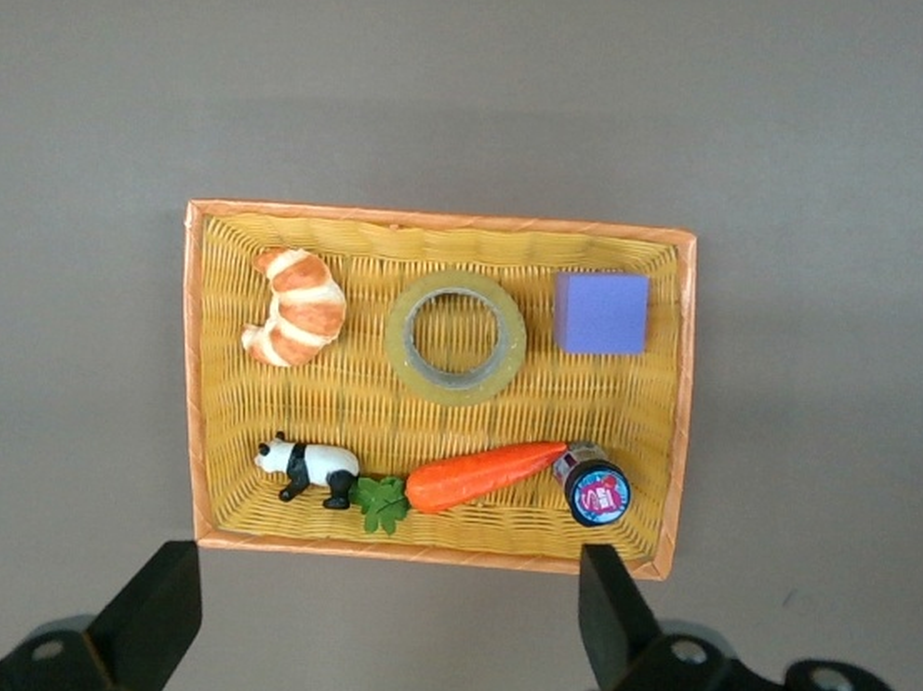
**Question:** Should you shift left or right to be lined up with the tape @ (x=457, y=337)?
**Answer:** right

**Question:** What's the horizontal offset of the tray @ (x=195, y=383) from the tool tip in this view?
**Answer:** 178 millimetres to the left

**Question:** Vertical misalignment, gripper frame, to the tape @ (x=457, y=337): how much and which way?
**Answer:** 28 millimetres up

